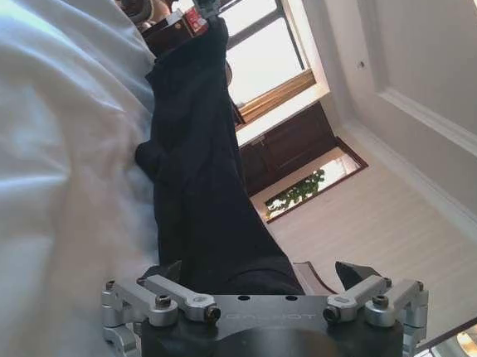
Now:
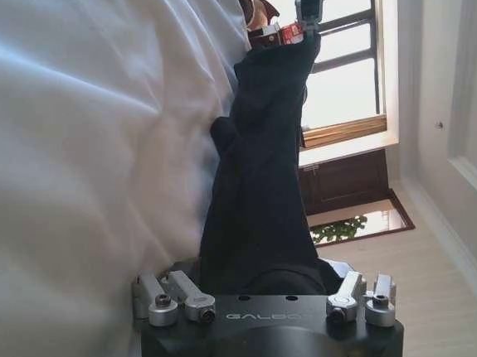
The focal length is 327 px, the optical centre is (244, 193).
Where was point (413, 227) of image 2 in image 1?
[366, 165]
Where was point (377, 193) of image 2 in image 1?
[326, 144]
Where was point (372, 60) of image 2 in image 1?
[282, 19]
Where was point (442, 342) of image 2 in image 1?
[420, 258]
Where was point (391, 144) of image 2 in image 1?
[324, 95]
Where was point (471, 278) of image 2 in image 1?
[428, 194]
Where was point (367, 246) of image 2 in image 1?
[331, 196]
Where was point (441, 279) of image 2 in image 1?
[404, 204]
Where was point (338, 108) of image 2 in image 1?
[264, 75]
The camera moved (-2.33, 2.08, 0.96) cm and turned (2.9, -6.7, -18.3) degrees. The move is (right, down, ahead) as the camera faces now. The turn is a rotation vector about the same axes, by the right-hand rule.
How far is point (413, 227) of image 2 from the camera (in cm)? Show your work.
In image 1: (366, 165)
Lens distortion: small
Corrected for the turn = (366, 165) rotated by (-2.9, 6.7, 18.3) degrees = (411, 228)
Shift in x = 411 - 413 = -2 px, too small to triangulate
Depth by eye: about 451.2 cm
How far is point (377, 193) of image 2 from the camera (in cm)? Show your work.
In image 1: (326, 144)
Lens distortion: small
Corrected for the turn = (326, 144) rotated by (-2.9, 6.7, 18.3) degrees = (376, 194)
Shift in x = 376 - 377 = -1 px, too small to triangulate
Depth by eye: about 521.0 cm
